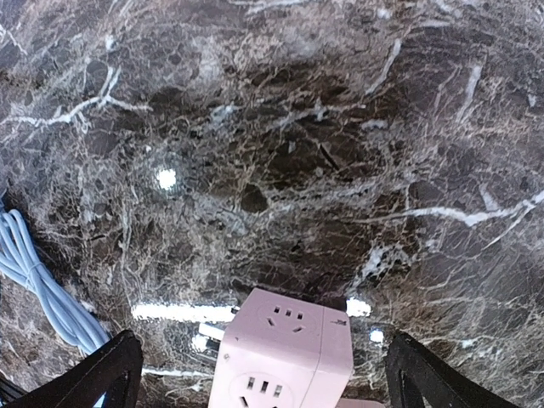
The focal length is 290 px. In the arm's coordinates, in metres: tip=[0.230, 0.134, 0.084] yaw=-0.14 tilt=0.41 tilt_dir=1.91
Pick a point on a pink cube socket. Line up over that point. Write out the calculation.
Pink cube socket: pixel (286, 353)
Where the gripper would land: (291, 281)
Gap right in the picture ≈ 0.006 m
Gap up in the picture ≈ -0.011 m
Picture right, in the arm's axes = (cos(yaw), sin(yaw)) = (cos(-0.14), sin(-0.14)) = (0.990, -0.140)
Picture up, in the arm's axes = (-sin(yaw), cos(yaw)) = (0.140, 0.990)
Move = gap right × picture right + gap up × picture up = 0.006 × (0.990, -0.140) + (-0.011) × (0.140, 0.990) = (0.004, -0.012) m
New position = tip + move = (0.230, 0.134) + (0.004, -0.012) = (0.234, 0.122) m
Distance to move = √(0.004² + (-0.012)²) = 0.013 m
Already lined up (within 0.02 m)? 0.013 < 0.02, so yes
